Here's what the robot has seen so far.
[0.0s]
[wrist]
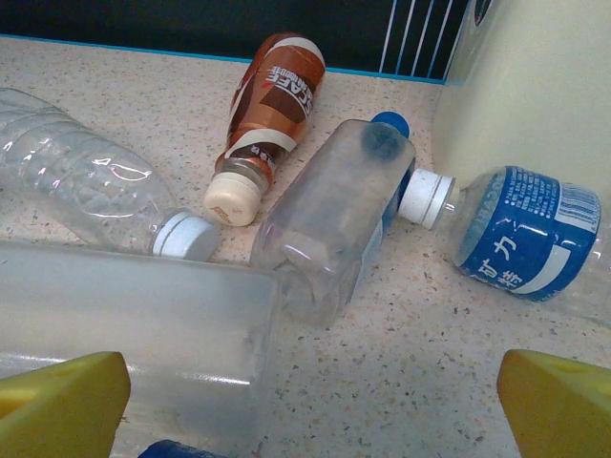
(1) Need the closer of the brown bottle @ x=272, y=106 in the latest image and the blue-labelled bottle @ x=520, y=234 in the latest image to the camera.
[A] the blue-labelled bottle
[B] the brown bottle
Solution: A
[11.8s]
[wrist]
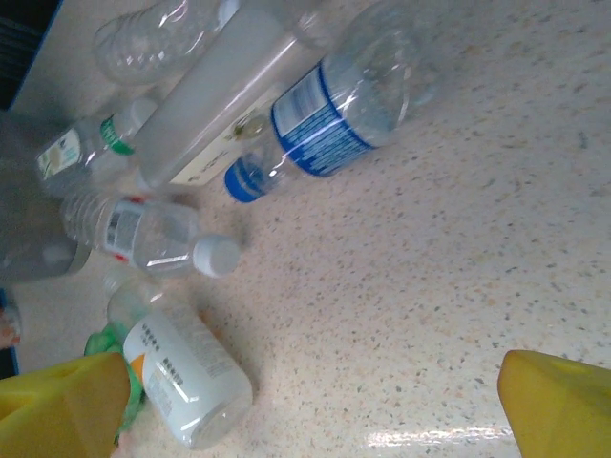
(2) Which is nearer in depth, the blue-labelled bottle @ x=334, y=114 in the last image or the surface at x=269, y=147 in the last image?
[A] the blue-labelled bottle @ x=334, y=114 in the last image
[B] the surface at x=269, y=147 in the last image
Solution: A
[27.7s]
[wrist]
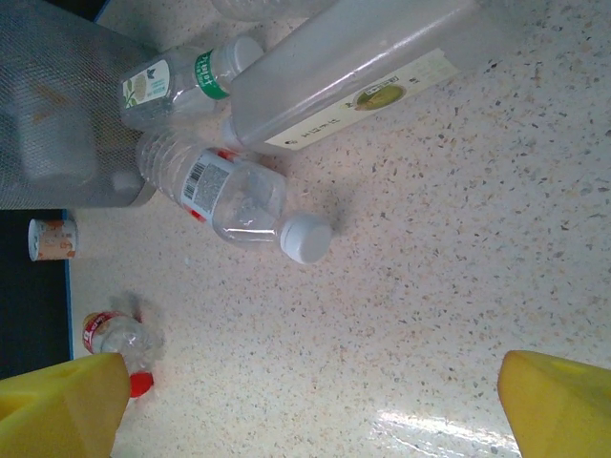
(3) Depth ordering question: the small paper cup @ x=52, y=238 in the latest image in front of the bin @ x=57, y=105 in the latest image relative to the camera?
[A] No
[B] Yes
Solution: A
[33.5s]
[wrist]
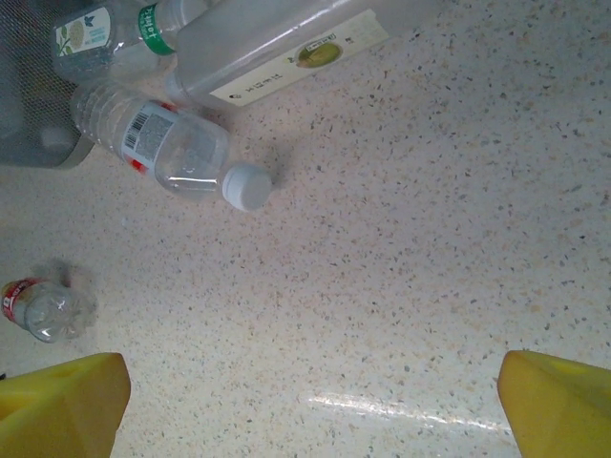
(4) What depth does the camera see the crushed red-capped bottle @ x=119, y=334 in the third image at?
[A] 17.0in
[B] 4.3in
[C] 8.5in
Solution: A
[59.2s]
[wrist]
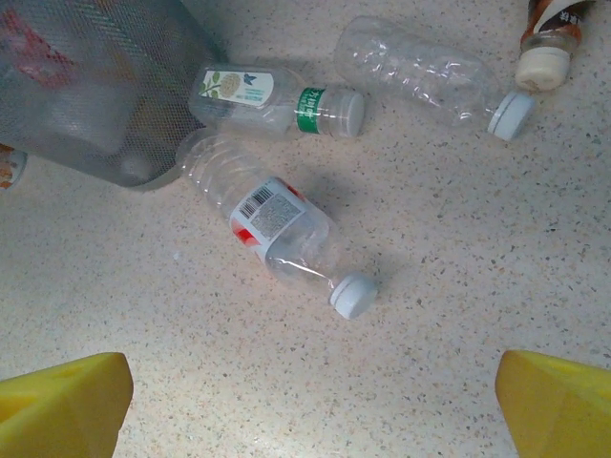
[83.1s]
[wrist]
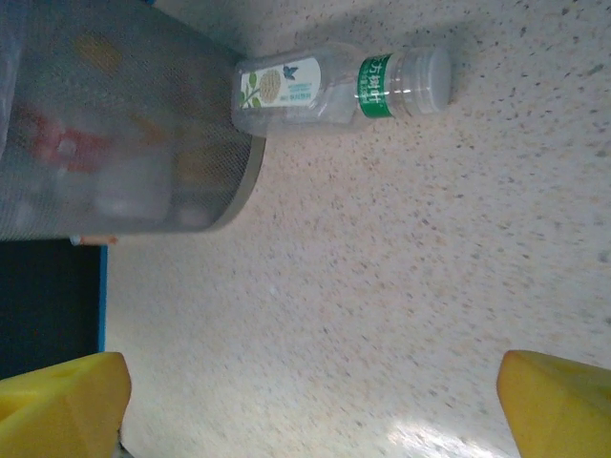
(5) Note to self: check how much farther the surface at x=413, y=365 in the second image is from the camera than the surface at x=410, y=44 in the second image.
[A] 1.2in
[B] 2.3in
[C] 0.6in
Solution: B
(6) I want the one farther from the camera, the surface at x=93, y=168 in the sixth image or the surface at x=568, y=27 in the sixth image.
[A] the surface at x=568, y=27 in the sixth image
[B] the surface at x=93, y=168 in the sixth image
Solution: B
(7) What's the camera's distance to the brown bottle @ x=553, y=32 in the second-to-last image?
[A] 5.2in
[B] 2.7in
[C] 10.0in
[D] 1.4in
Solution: C
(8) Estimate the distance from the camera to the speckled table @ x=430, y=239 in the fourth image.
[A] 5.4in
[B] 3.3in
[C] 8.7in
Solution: C
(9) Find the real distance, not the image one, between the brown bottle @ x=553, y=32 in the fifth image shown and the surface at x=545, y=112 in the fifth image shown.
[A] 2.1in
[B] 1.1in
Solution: A
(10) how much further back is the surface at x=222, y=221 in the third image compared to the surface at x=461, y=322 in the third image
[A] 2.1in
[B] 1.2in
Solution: A
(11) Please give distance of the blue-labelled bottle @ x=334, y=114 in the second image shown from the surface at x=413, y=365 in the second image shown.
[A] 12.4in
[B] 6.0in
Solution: B
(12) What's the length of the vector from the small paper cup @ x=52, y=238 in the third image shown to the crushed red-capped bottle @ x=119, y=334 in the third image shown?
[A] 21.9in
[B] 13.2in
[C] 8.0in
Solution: B
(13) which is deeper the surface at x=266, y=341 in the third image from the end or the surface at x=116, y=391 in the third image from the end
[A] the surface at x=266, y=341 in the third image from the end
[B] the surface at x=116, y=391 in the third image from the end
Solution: A
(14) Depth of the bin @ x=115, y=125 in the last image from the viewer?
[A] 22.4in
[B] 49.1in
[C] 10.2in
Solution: C
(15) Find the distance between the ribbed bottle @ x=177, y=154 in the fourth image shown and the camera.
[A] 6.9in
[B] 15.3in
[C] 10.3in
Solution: C
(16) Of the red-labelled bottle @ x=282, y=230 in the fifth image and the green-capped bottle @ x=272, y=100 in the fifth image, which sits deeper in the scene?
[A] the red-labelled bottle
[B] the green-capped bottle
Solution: B
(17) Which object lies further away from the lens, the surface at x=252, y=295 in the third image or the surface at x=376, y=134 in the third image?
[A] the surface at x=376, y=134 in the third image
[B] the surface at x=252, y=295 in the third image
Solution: B
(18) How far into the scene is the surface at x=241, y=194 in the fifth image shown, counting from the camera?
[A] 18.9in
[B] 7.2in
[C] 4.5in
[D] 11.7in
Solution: D
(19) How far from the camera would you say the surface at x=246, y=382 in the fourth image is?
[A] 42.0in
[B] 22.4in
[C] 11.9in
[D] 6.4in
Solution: C
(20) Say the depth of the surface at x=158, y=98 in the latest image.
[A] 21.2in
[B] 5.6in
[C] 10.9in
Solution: C
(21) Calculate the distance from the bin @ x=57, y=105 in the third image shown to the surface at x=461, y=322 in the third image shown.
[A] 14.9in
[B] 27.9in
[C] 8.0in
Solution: A
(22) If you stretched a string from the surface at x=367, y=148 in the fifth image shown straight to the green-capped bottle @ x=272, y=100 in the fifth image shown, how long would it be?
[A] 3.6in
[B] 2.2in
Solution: A
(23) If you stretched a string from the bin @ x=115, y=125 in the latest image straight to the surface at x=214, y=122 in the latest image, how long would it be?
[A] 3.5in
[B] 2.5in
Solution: A
